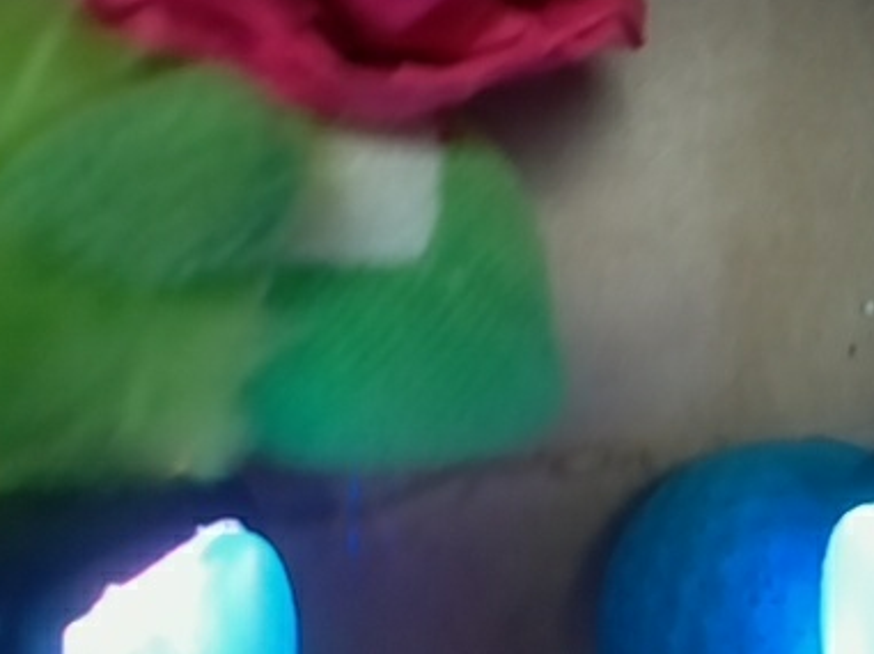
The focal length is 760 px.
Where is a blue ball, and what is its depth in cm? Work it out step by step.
Location: (709, 597)
Opposite edges: (599, 614), (817, 617)
Size in the image = √((817 - 599)² + (617 - 614)²) = 218 px
True size ≈ 2.4 cm
Depth = focal length × true size / size in the image = 760 × 2.4 / 218 = 8.4 cm
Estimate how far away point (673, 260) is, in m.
0.092
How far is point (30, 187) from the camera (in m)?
0.038
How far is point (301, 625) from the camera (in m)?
0.084
